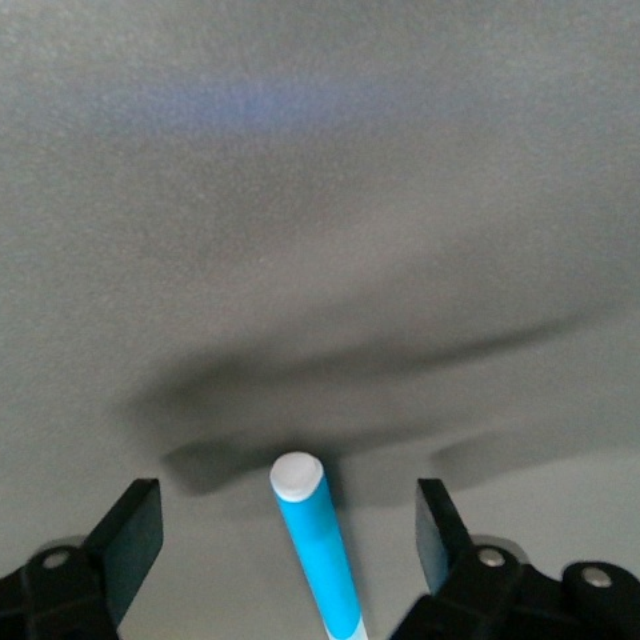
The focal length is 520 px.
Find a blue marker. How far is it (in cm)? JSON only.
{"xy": [298, 476], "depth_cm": 13.9}
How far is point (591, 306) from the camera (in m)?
0.122
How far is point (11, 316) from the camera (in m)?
0.119
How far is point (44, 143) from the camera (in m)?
0.096
